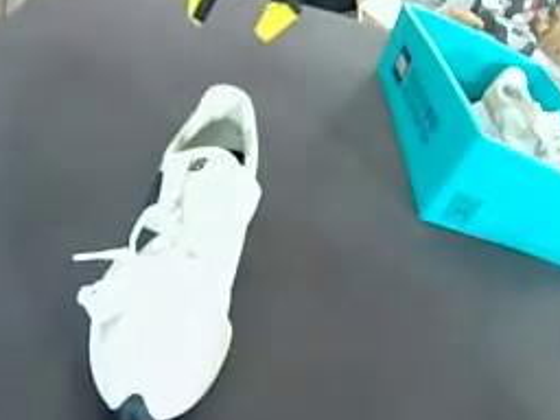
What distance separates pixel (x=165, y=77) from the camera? 60.9 cm
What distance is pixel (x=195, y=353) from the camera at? 28.7 cm
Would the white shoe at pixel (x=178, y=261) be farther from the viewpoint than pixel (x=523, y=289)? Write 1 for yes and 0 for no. 0
